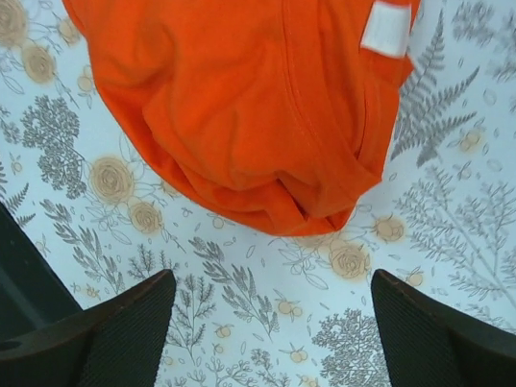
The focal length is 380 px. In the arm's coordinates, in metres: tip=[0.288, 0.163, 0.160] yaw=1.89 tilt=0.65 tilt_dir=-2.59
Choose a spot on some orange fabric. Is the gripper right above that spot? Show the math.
Orange fabric: at (249, 97)
Where the gripper would land: (303, 218)
Gap right in the picture ≈ -0.030 m
Gap up in the picture ≈ 0.076 m
Picture right, in the arm's axes = (cos(yaw), sin(yaw)) = (cos(1.89), sin(1.89)) = (-0.314, 0.949)
Picture up, in the arm's axes = (-sin(yaw), cos(yaw)) = (-0.949, -0.314)
Move = gap right × picture right + gap up × picture up = -0.030 × (-0.314, 0.949) + 0.076 × (-0.949, -0.314) = (-0.063, -0.052) m
New position = tip + move = (0.288, 0.163) + (-0.063, -0.052) = (0.225, 0.111) m
Distance to move = √((-0.063)² + (-0.052)²) = 0.082 m
Lined up (within 0.02 m)? 0.082 ≥ 0.02, so no
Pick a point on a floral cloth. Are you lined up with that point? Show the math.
Floral cloth: at (272, 369)
Where the gripper would land: (303, 218)
Gap right in the picture ≈ -0.030 m
Gap up in the picture ≈ -0.147 m
Picture right, in the arm's axes = (cos(yaw), sin(yaw)) = (cos(1.89), sin(1.89)) = (-0.314, 0.949)
Picture up, in the arm's axes = (-sin(yaw), cos(yaw)) = (-0.949, -0.314)
Move = gap right × picture right + gap up × picture up = -0.030 × (-0.314, 0.949) + (-0.147) × (-0.949, -0.314) = (0.149, 0.018) m
New position = tip + move = (0.288, 0.163) + (0.149, 0.018) = (0.437, 0.181) m
Distance to move = √(0.149² + 0.018²) = 0.150 m
Lined up (within 0.02 m)? 0.150 ≥ 0.02, so no
